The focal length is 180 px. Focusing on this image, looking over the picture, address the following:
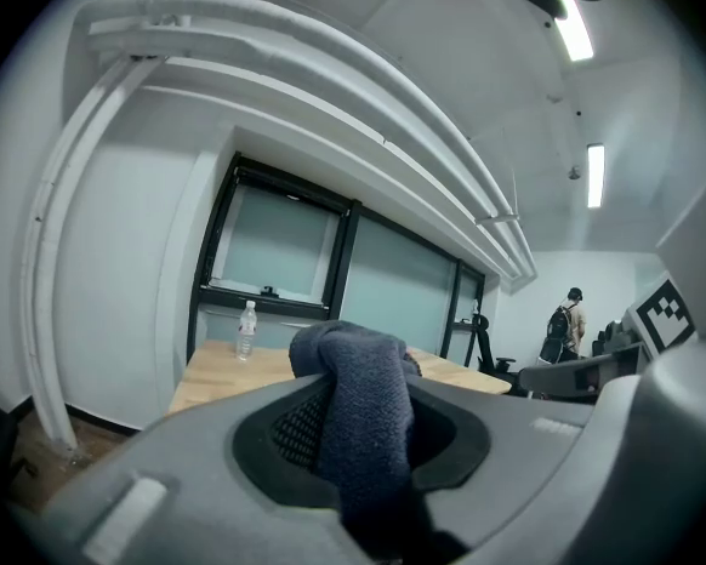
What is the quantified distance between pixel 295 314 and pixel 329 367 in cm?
121.8

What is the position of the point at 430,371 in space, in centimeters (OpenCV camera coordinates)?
(41.0, 47.8, 87.8)

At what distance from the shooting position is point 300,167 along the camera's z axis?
1.078 m

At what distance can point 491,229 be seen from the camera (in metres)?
1.667

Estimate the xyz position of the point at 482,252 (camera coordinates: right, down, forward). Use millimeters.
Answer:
(1751, -409, 2163)

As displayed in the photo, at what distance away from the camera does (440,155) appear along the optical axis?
0.981m

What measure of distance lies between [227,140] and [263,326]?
1147mm

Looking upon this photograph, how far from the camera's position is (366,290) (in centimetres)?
159.9

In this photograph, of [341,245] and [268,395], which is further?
[341,245]

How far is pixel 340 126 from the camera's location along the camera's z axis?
0.915 meters

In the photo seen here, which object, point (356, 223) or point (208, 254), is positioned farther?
point (356, 223)

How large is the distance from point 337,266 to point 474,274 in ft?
7.846

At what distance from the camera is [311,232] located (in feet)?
4.352

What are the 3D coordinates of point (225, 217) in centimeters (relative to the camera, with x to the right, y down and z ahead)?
(-80.0, -40.6, 98.6)

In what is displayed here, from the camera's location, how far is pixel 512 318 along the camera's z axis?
2.789 meters

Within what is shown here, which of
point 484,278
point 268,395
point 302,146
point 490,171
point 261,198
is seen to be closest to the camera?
point 268,395

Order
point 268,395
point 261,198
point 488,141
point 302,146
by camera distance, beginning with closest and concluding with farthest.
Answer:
1. point 268,395
2. point 302,146
3. point 261,198
4. point 488,141

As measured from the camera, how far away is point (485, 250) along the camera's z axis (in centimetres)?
215.2

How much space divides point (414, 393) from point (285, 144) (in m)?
1.213

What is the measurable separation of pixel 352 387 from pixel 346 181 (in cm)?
130.6

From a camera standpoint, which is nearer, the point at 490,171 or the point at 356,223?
the point at 356,223

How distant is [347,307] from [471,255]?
5.553 ft

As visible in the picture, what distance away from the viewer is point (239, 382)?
476 millimetres
